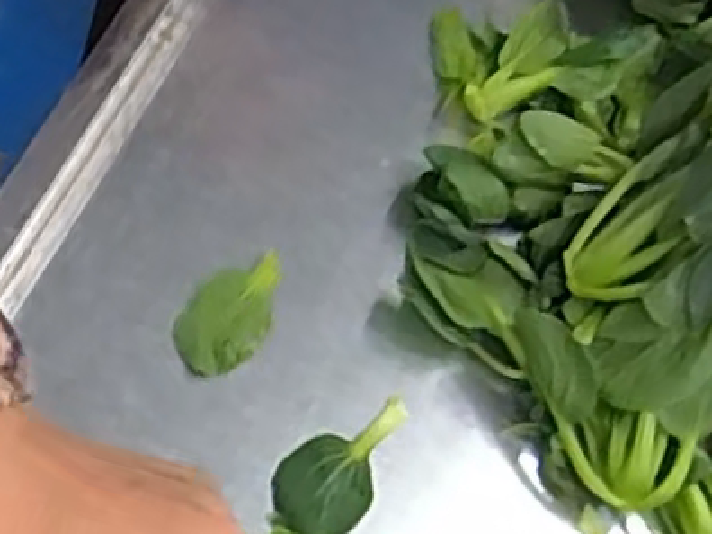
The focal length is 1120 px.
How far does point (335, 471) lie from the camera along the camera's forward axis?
436 mm

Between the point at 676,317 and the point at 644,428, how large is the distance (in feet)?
0.15

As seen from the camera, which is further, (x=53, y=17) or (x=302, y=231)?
(x=53, y=17)

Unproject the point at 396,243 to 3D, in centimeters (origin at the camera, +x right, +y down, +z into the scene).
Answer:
(1.7, -1.0, 49.7)

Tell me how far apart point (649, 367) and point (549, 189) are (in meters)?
0.10

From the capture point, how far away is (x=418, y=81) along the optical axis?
0.54m

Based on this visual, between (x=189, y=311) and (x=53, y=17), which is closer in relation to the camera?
(x=189, y=311)

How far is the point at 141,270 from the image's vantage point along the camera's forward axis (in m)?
0.46

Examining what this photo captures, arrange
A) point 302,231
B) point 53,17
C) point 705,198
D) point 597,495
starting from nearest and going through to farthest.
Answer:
1. point 705,198
2. point 597,495
3. point 302,231
4. point 53,17

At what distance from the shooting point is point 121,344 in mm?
448

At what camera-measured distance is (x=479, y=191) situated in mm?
484

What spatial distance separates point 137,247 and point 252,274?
50 mm

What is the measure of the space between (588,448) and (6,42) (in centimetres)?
140.9

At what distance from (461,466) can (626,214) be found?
0.384 ft

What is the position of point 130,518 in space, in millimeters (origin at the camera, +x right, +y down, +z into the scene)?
(-55, 62, 270)

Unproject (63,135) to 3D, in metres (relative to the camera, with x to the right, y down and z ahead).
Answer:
(-0.128, -0.058, 0.483)

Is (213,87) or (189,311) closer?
(189,311)

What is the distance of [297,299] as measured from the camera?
1.548 ft

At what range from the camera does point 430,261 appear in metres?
0.48

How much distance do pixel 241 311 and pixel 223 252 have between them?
0.03 m

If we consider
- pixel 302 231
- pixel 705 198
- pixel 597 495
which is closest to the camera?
pixel 705 198

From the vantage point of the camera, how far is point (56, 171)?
47.5 centimetres

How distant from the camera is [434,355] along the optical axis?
477mm
